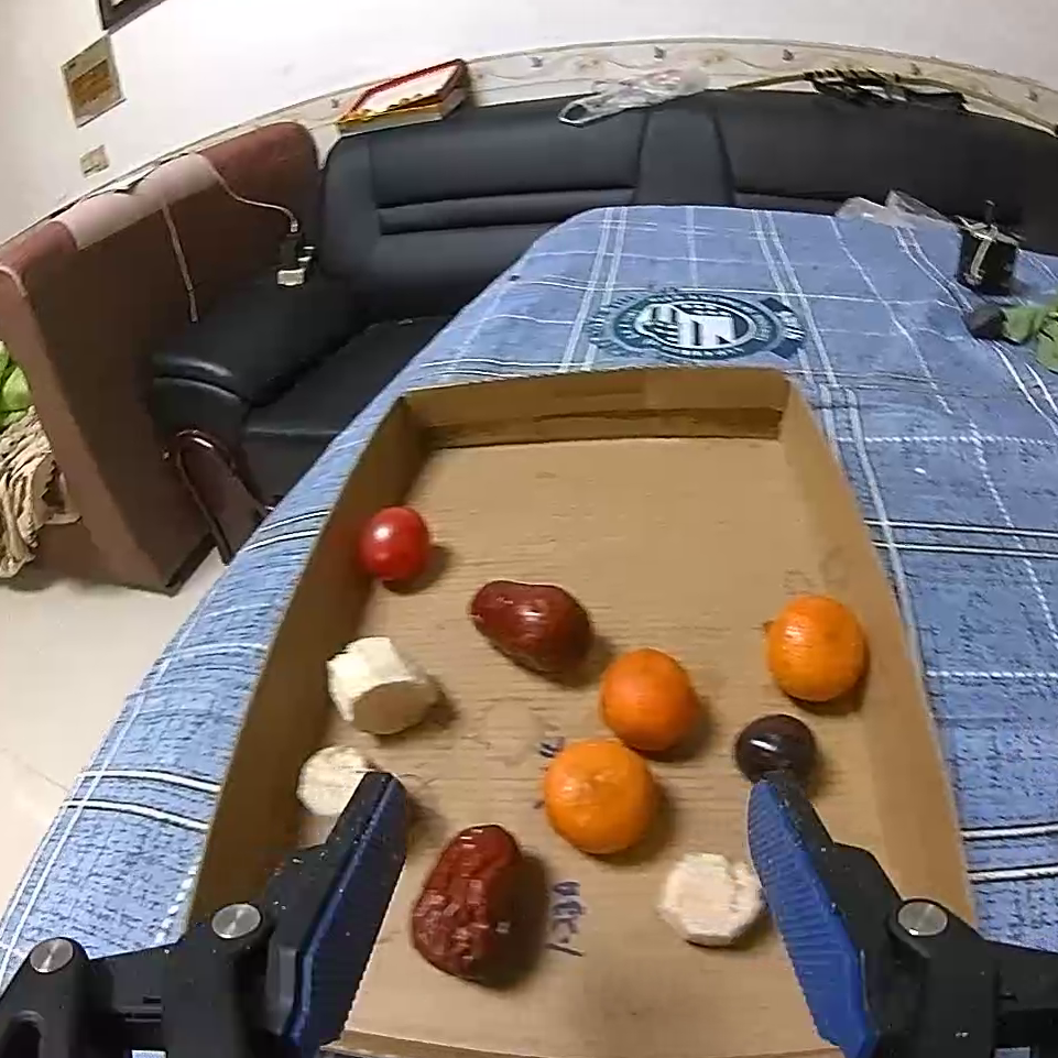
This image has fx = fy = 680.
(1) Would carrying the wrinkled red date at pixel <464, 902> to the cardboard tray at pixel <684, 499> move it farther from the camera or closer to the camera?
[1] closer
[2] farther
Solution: 2
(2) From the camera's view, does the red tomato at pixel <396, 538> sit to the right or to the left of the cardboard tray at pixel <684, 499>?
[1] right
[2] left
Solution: 2
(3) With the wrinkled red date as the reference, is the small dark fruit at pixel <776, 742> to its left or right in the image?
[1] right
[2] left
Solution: 1
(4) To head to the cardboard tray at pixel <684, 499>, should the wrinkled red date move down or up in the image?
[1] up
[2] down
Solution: 1
